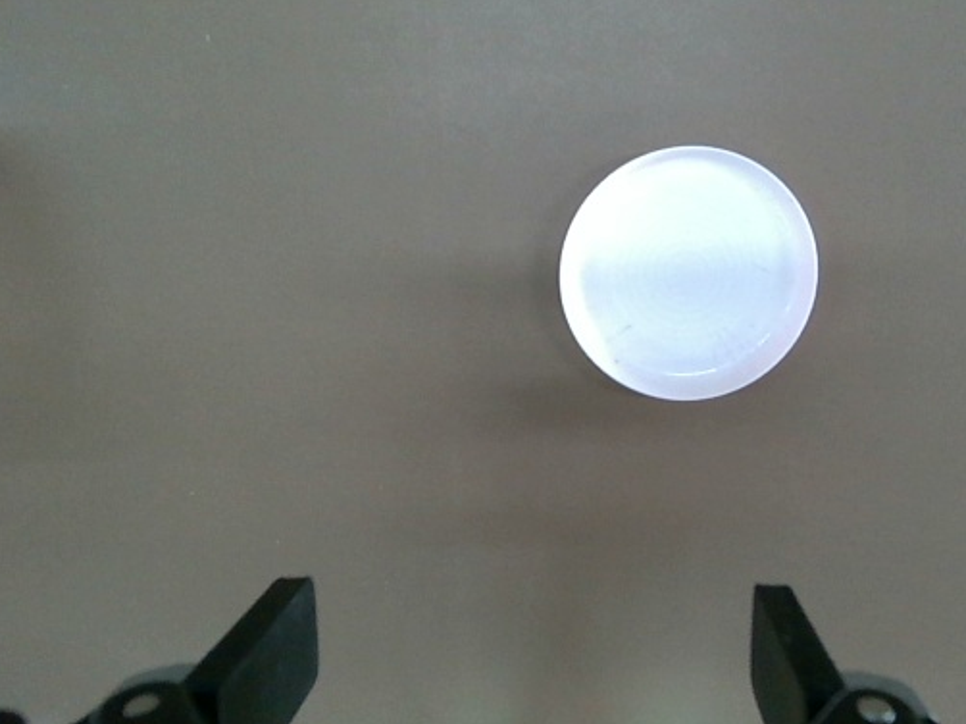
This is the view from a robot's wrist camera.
> Which way, up or down in its own camera frame, should the end effector shift to point directly at the plate at x=689, y=249?
1. down
2. up
2. up
> how far left-right is the plate at x=689, y=249 relative to the hand
1. 0.087 meters left
2. 0.087 meters right
2. 0.087 meters right
> How far must I push the gripper forward so the fingertips line up with the plate at x=689, y=249?
1. 0.088 meters
2. 0.184 meters
3. 0.387 meters
3. 0.387 meters
